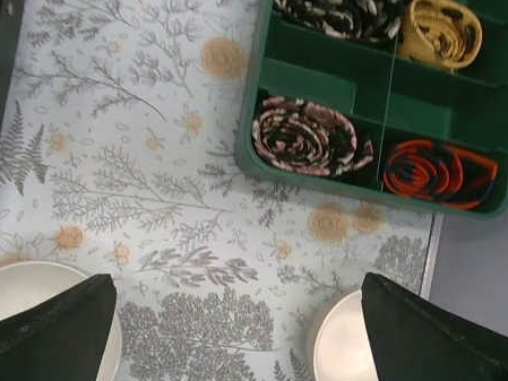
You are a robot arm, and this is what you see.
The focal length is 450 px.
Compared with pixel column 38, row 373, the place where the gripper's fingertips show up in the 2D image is higher.
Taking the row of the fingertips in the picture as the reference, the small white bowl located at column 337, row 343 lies below it.
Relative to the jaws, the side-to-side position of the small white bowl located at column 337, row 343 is 0.093 meters right.
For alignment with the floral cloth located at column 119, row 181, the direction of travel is left.
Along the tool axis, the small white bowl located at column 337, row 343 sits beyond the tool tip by 0.106 meters.
